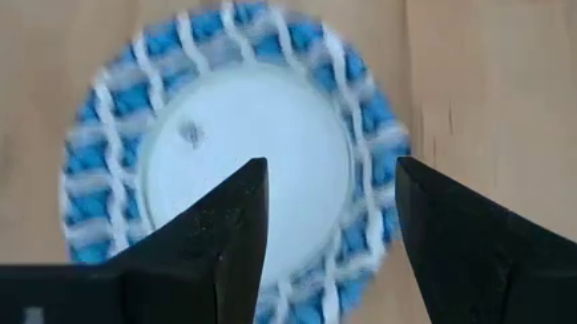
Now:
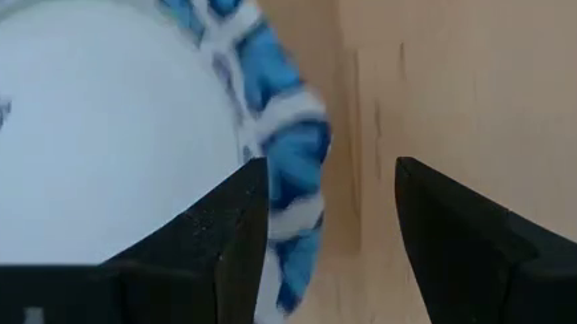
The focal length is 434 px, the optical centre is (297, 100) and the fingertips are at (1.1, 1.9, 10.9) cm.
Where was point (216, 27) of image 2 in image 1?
[348, 92]
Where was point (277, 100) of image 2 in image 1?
[379, 129]
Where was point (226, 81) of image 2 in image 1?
[347, 124]
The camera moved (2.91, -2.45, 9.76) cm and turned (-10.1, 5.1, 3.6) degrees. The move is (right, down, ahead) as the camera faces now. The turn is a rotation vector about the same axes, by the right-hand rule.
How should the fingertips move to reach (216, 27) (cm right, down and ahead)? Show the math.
Match in image 1: (348, 92)
Lens distortion: small
Without the rotation = (348, 92) rotated by (10.1, -5.1, -3.6) degrees = (307, 13)
Disparity in x = 307 − 216 = 91 px
Pixels from centre = 307 − 297 = 10 px
Depth = (focal length × move right − pixels from centre × move ahead) / disparity = (434 × 2.91 − 10 × 9.76) / 91 = (1262.94 − 97.6) / 91 = 1165.34 / 91 = 12.8 cm
Right of the camera = (x − centre x) × depth / focal length = (216 − 297) × 12.8 / 434 = -2.4 cm
Down from the camera = (y − centre y) × depth / focal length = (27 − 100) × 12.8 / 434 = -2.2 cm
Offset = (right, down, depth) − fingertips = (-2.4, -2.2, 12.8) − (1.1, 1.9, 10.9) = (-3.5, -4.1, 1.9) cm
Between the fingers? no
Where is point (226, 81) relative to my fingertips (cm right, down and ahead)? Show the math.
Match in image 1: (347, 124)
Lens distortion: small
Without the rotation = (347, 124) rotated by (10.1, -5.1, -3.6) degrees = (307, 45)
Disparity in x = 307 − 226 = 81 px
Pixels from centre = 307 − 297 = 10 px
Depth = (focal length × move right − pixels from centre × move ahead) / disparity = (434 × 2.91 − 10 × 9.76) / 81 = (1262.94 − 97.6) / 81 = 1165.34 / 81 = 14.4 cm
Right of the camera = (x − centre x) × depth / focal length = (226 − 297) × 14.4 / 434 = -2.4 cm
Down from the camera = (y − centre y) × depth / focal length = (81 − 100) × 14.4 / 434 = -0.6 cm
Offset = (right, down, depth) − fingertips = (-2.4, -0.6, 14.4) − (1.1, 1.9, 10.9) = (-3.5, -2.5, 3.5) cm
Between the fingers? no
